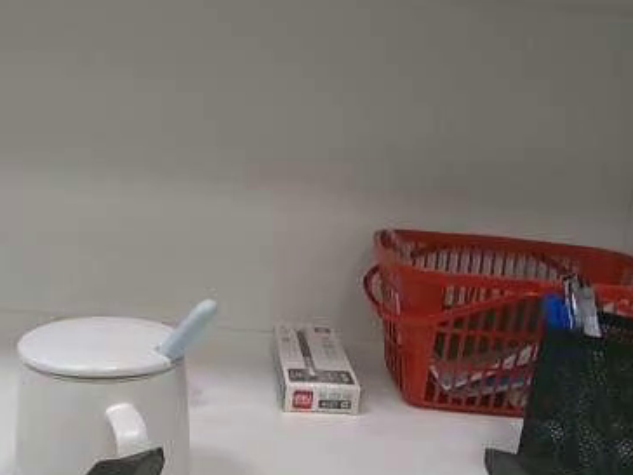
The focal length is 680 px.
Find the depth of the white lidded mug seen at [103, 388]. About 29.6 centimeters.
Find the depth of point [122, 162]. About 61.7 centimeters.
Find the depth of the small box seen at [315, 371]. About 50.9 centimeters.
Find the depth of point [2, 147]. About 61.0 centimeters.
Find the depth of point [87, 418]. About 29.5 centimeters.
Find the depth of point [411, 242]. About 63.1 centimeters.
